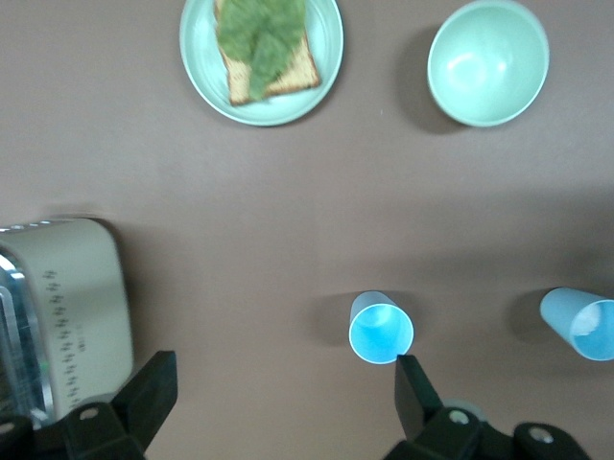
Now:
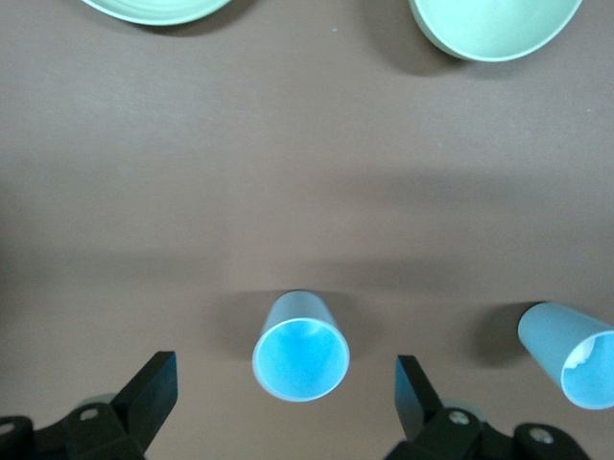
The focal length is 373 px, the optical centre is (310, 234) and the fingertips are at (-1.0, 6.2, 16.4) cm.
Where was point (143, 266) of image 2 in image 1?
[260, 281]
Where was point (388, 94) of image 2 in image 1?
[422, 149]
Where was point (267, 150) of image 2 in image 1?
[342, 194]
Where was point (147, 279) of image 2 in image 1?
[263, 290]
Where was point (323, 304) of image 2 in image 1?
[390, 299]
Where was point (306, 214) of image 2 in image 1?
[372, 234]
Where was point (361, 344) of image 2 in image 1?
[420, 329]
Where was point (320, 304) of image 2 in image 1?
[388, 299]
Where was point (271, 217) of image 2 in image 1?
[348, 239]
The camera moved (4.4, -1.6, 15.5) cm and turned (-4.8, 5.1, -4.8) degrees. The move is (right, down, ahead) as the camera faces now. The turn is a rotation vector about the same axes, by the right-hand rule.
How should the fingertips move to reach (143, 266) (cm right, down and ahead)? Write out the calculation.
Same point in image 1: (260, 281)
Lens distortion: small
Without the rotation = (260, 281) rotated by (4.8, -5.1, 4.8) degrees = (224, 244)
Parallax in x = 224 - 143 = 81 px
Pixels from centre = 224 - 310 = -86 px
Depth = (focal length * move right - pixels from centre * move ahead) / parallax = (373 * 4.4 - (-86) * 15.5) / 81 = (1641.2 - (-1333)) / 81 = 2974.2 / 81 = 36.7 cm
Right of the camera = (x - centre x) * depth / focal length = (143 - 310) * 36.7 / 373 = -16.4 cm
Down from the camera = (y - centre y) * depth / focal length = (266 - 234) * 36.7 / 373 = 3.1 cm
Offset = (right, down, depth) - fingertips = (-16.4, 3.1, 36.7) - (-1.0, 6.2, 16.4) = (-15.4, -3.1, 20.3) cm
Would closing now pinch that exact spot? no
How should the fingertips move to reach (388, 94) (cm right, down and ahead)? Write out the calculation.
Same point in image 1: (422, 149)
Lens distortion: small
Without the rotation = (422, 149) rotated by (4.8, -5.1, 4.8) degrees = (397, 126)
Parallax in y = 126 - 94 = 32 px
Pixels from centre = 126 - 234 = -108 px
Depth = (focal length * move down - pixels from centre * move ahead) / parallax = (373 * (-1.6) - (-108) * 15.5) / 32 = (-596.8 - (-1674)) / 32 = 1077.2 / 32 = 33.7 cm
Right of the camera = (x - centre x) * depth / focal length = (388 - 310) * 33.7 / 373 = 7.0 cm
Down from the camera = (y - centre y) * depth / focal length = (94 - 234) * 33.7 / 373 = -12.6 cm
Offset = (right, down, depth) - fingertips = (7.0, -12.6, 33.7) - (-1.0, 6.2, 16.4) = (8.0, -18.8, 17.3) cm
Would closing now pinch that exact spot? no
